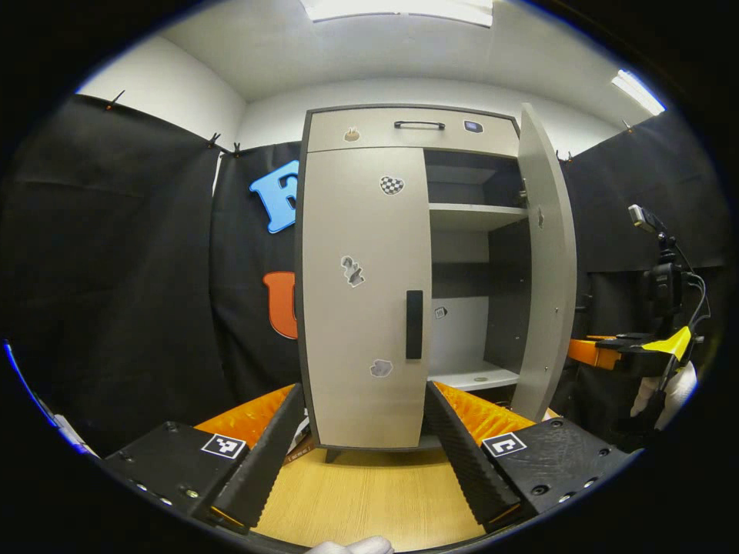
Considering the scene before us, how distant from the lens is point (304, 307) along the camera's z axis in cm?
42.3

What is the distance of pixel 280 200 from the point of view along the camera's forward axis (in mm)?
865

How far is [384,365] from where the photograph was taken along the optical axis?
16.57 inches

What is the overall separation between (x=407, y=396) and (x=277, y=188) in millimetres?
905

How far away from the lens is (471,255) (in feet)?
2.214

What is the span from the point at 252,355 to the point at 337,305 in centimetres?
65.7

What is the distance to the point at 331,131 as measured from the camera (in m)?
0.424

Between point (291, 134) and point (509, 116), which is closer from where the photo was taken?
point (509, 116)

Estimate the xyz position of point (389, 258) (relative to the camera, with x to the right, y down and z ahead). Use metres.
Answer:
(0.035, -0.035, 0.421)

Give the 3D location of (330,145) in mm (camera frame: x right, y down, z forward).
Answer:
(-77, -298, 423)

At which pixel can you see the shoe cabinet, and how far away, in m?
(409, 126), 0.421 m

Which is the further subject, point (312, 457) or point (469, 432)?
point (312, 457)

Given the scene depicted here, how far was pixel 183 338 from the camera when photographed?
64.0cm

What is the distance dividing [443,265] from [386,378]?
15.77 inches

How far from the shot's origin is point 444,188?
648mm

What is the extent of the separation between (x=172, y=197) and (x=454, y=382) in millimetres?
1051

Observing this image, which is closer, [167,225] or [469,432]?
[469,432]

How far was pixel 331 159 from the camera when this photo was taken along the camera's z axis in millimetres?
423
